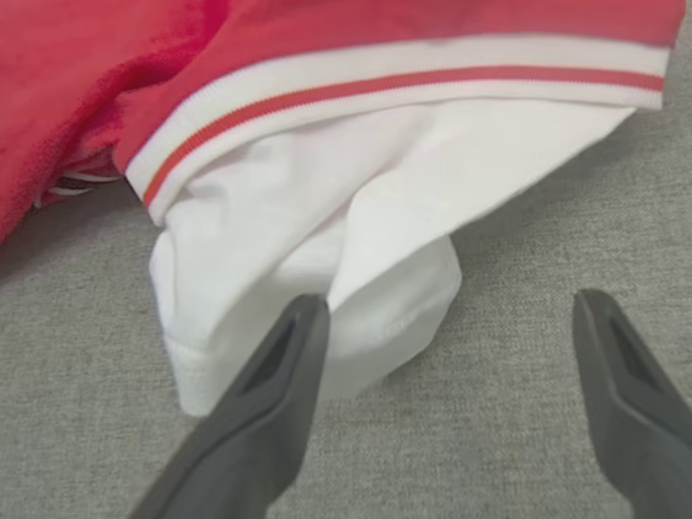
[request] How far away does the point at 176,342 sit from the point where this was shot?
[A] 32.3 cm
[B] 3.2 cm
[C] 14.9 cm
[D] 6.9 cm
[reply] C
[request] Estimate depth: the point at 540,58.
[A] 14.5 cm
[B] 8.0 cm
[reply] A
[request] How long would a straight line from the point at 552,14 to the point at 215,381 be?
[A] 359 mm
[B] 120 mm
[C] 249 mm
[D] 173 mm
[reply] B
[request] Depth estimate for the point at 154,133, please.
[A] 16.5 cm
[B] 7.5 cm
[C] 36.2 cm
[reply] A
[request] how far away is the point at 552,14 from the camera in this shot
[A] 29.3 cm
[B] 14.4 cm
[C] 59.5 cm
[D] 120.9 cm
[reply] B
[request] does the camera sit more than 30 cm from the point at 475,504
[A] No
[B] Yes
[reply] A
